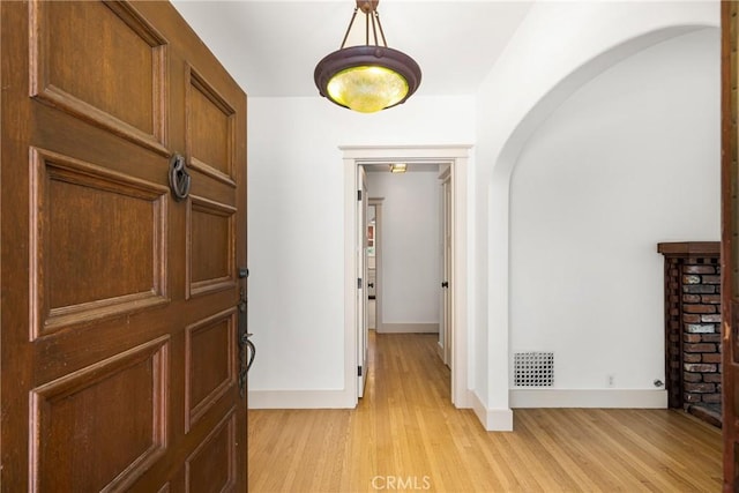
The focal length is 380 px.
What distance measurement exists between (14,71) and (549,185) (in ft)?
10.7

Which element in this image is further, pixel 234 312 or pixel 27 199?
pixel 234 312

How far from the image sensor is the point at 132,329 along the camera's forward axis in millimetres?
834

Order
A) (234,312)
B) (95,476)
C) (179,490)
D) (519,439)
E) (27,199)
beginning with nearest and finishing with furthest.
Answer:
(27,199) → (95,476) → (179,490) → (234,312) → (519,439)

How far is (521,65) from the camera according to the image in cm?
221

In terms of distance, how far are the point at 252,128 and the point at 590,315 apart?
319 centimetres

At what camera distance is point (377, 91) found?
5.37 ft

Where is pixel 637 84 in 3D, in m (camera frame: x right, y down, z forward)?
(1.98, -1.19, 2.78)

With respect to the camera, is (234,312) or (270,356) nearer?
(234,312)

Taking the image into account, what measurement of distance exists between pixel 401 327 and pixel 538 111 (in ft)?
14.2

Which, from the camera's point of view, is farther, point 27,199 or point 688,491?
point 688,491

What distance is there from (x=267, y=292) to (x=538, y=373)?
235 cm

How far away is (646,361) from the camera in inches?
121

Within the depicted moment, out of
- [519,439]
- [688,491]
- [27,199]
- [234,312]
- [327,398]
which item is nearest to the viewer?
[27,199]

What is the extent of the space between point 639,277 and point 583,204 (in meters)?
0.75

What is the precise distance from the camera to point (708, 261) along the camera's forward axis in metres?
3.01

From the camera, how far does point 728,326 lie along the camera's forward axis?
0.78 metres

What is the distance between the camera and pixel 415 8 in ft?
6.43

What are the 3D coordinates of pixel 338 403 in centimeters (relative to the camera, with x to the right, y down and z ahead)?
(-25, 128, 307)

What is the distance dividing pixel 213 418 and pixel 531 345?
2.66 metres

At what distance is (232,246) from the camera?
4.69 ft

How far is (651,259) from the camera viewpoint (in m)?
3.10

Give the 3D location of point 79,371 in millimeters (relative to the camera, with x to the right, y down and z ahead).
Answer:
(-532, 228, 689)
